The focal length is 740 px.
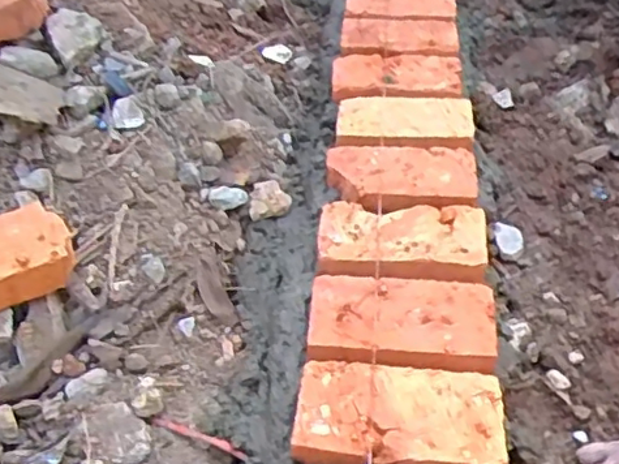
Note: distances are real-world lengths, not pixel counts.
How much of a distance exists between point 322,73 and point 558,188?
0.33 m

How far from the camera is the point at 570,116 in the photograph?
960 mm

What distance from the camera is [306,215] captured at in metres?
0.77

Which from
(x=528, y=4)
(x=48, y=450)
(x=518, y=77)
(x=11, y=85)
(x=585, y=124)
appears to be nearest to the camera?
(x=48, y=450)

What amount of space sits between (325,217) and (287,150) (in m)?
0.20

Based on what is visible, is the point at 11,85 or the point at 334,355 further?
the point at 11,85

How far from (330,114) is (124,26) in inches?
10.08

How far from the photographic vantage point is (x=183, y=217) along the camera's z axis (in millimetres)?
766

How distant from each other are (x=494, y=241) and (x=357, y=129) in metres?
0.19

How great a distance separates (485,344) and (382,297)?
0.306ft

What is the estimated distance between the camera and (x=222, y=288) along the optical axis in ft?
2.45

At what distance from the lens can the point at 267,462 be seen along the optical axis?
58.9 centimetres

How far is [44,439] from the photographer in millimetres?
615

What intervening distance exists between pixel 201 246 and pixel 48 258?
16.7 cm

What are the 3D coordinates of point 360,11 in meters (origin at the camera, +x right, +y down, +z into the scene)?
(0.070, -0.305, 1.025)

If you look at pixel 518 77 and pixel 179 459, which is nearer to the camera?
pixel 179 459

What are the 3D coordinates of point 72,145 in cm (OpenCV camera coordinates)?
(-23.6, -8.6, 72.7)

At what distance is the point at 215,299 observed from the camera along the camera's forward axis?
0.74 metres

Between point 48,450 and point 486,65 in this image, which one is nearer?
point 48,450

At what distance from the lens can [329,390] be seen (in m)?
0.57

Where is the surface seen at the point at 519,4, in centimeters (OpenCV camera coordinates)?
(32.7, -35.5, 116.7)

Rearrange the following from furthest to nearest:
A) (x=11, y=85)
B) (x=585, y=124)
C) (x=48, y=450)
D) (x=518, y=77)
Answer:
(x=518, y=77), (x=585, y=124), (x=11, y=85), (x=48, y=450)

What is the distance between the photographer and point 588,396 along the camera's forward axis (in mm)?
673
